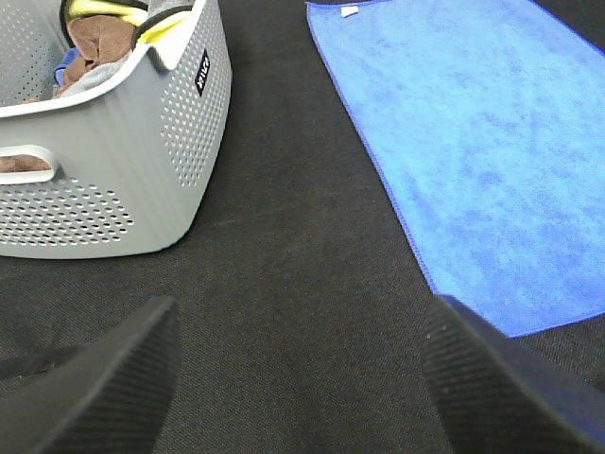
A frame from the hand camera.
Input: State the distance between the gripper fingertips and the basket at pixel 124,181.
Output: 29.5 cm
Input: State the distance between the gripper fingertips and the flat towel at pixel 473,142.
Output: 44.5 cm
